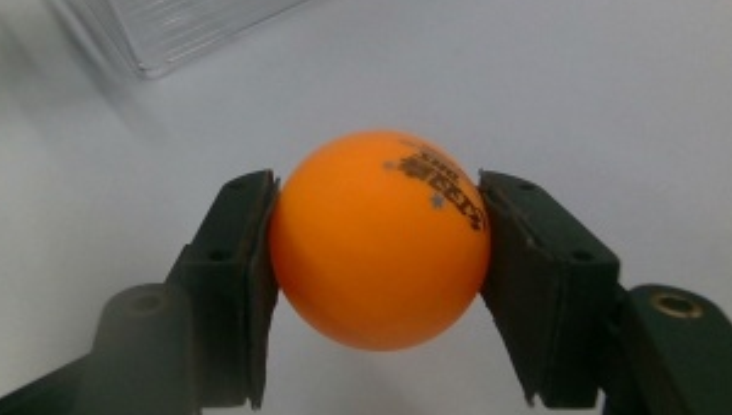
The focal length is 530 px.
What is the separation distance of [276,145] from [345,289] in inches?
6.12

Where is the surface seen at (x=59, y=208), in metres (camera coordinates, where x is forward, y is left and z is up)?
(0.209, 0.125, -0.001)

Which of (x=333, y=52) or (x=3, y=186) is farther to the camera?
(x=333, y=52)

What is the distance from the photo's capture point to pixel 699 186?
195mm

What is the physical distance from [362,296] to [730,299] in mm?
144

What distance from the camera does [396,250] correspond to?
0.074 m

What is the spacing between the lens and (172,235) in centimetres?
19.7

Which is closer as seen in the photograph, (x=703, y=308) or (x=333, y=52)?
(x=703, y=308)

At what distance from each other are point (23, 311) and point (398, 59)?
0.190 meters

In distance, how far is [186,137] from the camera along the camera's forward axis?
230 mm

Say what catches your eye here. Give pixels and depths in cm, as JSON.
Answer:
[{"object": "orange ball", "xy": [379, 242], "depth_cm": 7.3}]

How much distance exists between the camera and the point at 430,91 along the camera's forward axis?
0.781 feet

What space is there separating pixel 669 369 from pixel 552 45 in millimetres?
222

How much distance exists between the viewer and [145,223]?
0.202 metres

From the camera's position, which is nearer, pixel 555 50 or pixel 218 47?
pixel 555 50

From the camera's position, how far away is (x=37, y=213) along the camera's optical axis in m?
0.207

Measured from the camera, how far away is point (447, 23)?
10.65 inches

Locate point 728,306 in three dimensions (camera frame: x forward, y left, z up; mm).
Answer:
(167, -108, -29)
